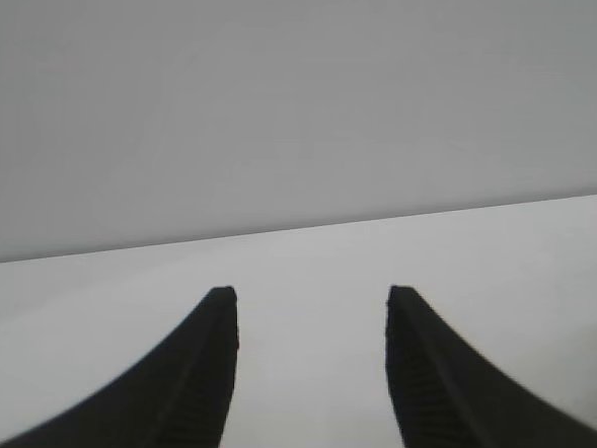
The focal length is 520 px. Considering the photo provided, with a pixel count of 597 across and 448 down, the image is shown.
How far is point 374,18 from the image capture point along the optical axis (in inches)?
16.71

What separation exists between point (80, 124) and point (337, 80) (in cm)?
22.3

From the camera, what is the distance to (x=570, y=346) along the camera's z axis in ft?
1.25

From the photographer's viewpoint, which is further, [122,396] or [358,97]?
[358,97]

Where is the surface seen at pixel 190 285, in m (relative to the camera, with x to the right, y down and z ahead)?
(-0.096, 0.054, 0.471)

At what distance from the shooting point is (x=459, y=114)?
0.49 meters

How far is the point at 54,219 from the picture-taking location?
50.2cm

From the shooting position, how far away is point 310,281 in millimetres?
464

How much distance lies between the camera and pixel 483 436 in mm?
66

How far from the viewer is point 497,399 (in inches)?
2.98

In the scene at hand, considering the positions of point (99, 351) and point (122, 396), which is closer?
point (122, 396)

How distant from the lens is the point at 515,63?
463mm

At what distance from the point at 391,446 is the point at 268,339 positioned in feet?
0.41

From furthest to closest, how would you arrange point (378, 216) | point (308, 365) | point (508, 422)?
point (378, 216)
point (308, 365)
point (508, 422)

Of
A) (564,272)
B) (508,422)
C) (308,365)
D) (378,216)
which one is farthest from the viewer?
(378,216)

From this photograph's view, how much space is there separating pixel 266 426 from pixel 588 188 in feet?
1.38

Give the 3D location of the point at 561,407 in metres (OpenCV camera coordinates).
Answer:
(0.170, 0.119, 0.342)

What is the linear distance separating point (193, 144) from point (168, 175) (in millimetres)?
40

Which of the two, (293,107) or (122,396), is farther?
(293,107)

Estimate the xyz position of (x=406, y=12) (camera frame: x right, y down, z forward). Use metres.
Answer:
(0.089, -0.174, 0.425)

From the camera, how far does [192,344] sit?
93 mm

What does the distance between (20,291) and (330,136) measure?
1.027ft

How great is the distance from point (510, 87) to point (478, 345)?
0.24 metres
